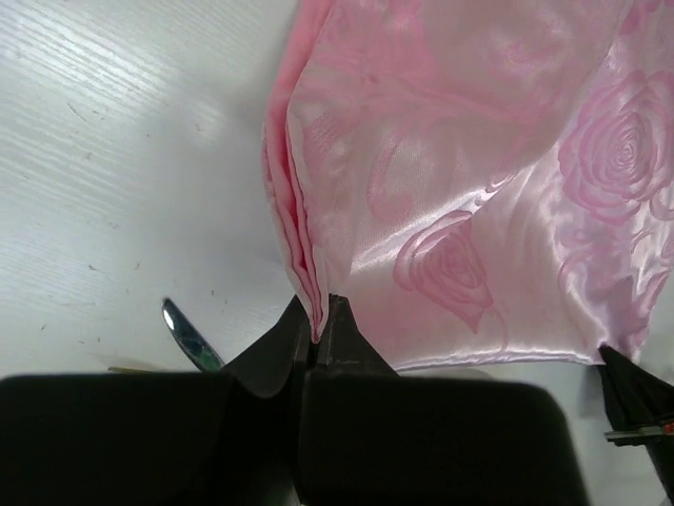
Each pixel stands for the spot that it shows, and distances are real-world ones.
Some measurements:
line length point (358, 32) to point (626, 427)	47 cm
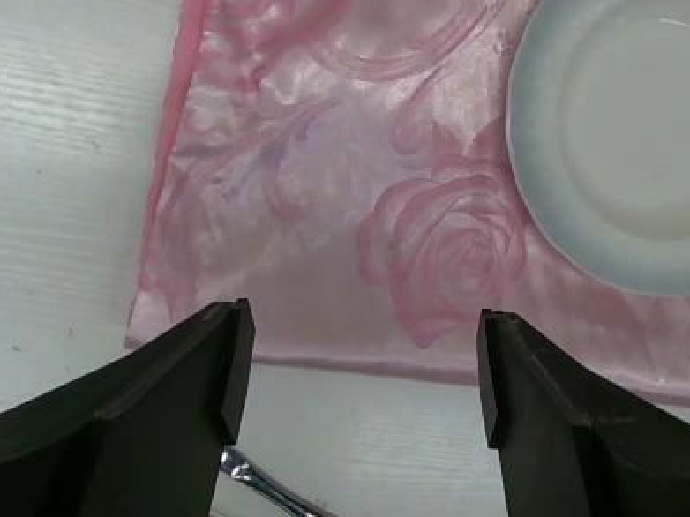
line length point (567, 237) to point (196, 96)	22 cm
